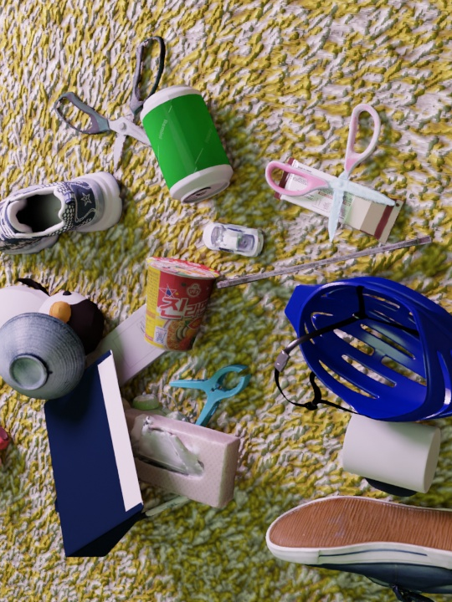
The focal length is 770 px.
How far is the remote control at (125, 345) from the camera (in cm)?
113.4
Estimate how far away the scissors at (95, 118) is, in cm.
110.3
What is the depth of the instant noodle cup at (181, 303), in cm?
103.9
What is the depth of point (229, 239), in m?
1.014
